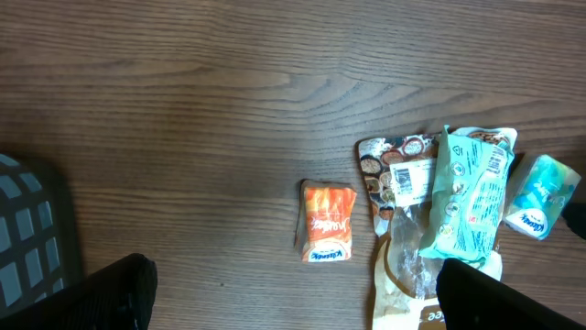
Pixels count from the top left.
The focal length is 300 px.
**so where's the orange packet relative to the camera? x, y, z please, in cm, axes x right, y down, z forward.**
(2.8, 5.8, 27.5)

